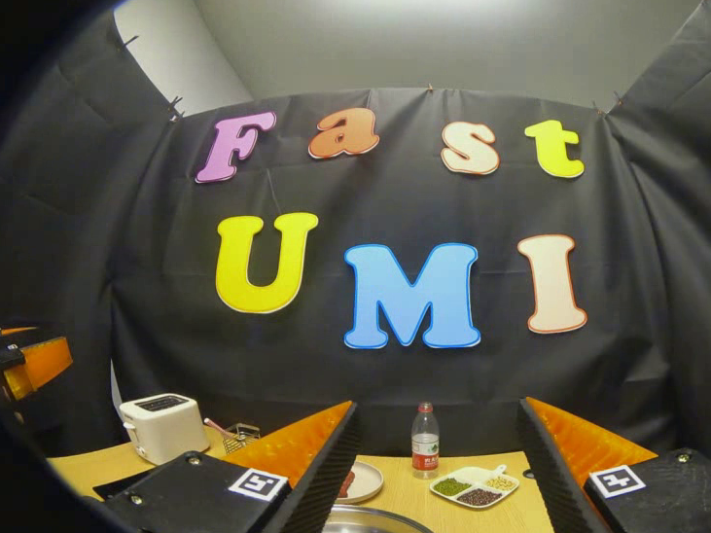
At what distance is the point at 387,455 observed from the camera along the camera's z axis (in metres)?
0.69

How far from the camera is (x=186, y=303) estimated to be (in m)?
0.90

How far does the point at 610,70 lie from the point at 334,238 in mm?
2605

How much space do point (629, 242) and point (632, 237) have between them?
1.9 cm

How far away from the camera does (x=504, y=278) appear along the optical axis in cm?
74.1

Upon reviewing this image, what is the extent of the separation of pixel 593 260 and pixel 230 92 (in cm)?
289.3

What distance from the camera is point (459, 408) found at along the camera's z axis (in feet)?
2.24

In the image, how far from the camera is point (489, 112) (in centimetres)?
89.2

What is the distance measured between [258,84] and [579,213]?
268.9 cm

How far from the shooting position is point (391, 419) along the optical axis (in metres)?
0.71

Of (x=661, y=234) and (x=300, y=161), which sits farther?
(x=300, y=161)

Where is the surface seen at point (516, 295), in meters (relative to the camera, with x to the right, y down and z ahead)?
(0.413, 0.084, 0.722)

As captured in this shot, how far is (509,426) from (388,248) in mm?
632

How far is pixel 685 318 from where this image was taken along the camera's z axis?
1.420 ft

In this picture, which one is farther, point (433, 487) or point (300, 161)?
point (300, 161)

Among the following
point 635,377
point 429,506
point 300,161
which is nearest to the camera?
point 429,506

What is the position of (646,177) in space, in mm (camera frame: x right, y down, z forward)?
(873, -342, 615)

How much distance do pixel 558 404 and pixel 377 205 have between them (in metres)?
0.80

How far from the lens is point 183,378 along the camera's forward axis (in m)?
0.84

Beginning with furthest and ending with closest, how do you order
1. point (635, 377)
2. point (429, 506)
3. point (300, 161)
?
point (300, 161)
point (635, 377)
point (429, 506)

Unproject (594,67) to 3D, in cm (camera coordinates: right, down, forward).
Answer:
(166.6, -183.3, 138.6)

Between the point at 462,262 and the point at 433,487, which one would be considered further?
the point at 462,262

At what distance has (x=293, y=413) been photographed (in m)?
0.76
